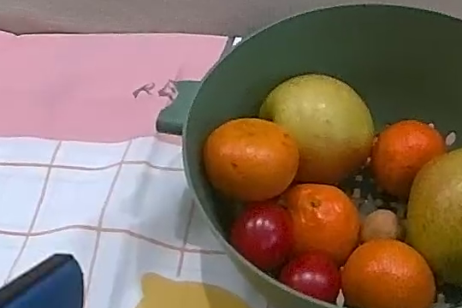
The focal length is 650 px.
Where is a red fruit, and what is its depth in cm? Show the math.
Position in the image: (260, 234)
Edge pixels: (238, 215), (290, 251)
Apparent size = sqrt((290 - 238)^2 + (251 - 215)^2) = 63 px
Actual size ≈ 3.0 cm
Distance = focal length * actual size / apparent size = 650 * 3.0 / 63 = 31.0 cm
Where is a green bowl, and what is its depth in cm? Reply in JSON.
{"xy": [422, 64], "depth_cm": 37.3}
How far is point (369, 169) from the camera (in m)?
0.36
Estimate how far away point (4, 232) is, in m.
0.33
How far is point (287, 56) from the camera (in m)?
0.36
